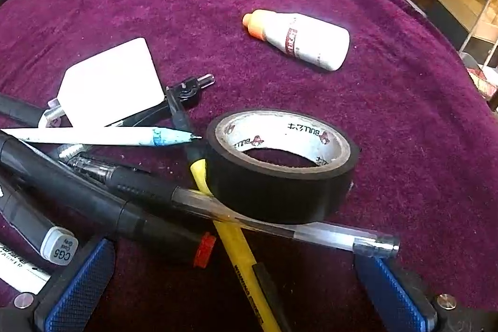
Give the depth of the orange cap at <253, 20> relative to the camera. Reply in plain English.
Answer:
Depth: 17.8 cm.
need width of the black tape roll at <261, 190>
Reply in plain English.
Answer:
Around 5.0 cm, I'd say.
